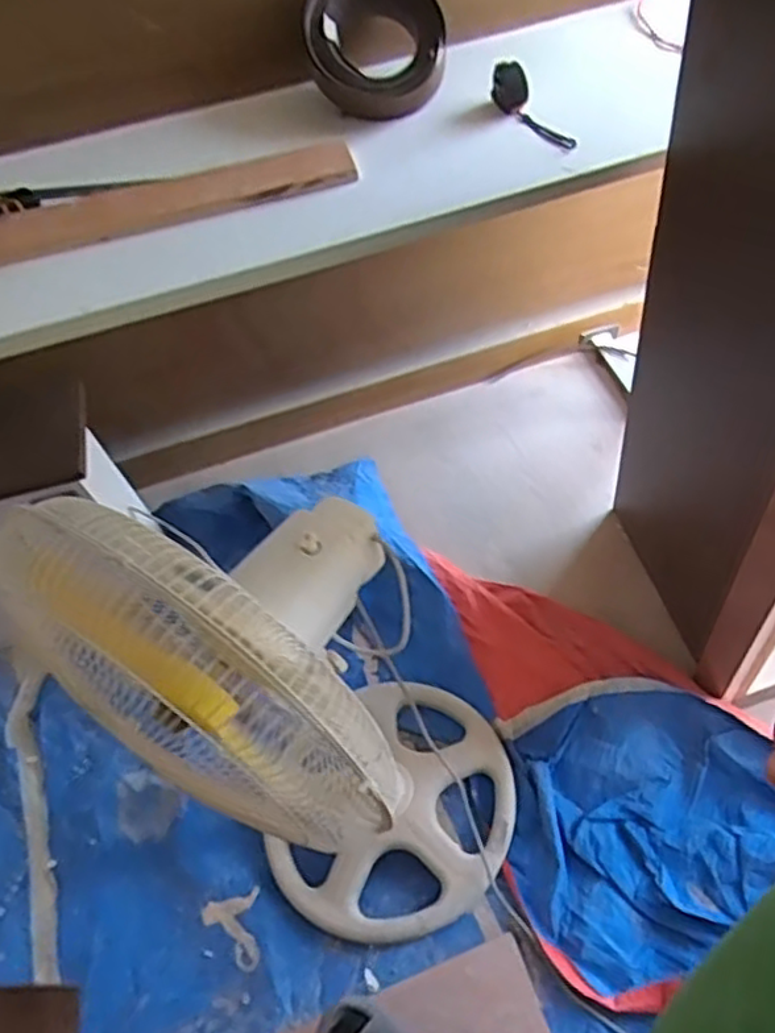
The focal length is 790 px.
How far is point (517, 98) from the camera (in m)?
1.08
